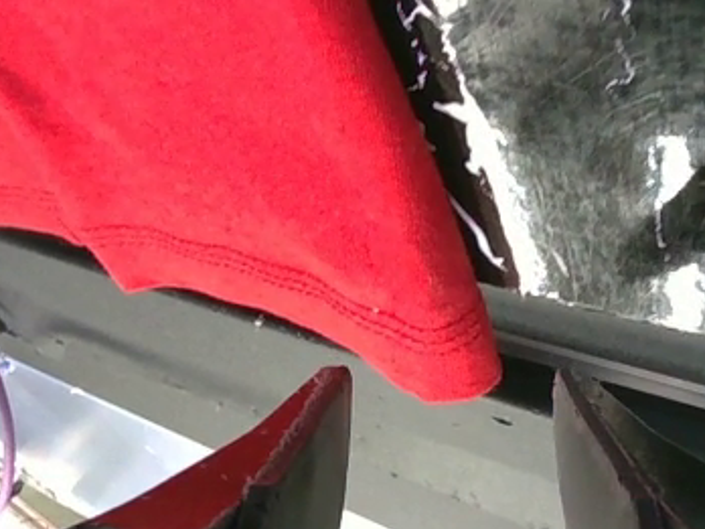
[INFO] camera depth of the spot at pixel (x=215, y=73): 15.8 cm
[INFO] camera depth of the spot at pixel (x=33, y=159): 22.0 cm
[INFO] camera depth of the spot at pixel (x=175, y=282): 23.6 cm
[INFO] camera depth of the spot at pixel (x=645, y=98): 11.0 cm
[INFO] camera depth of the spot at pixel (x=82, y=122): 20.4 cm
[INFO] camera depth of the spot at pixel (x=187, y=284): 23.2 cm
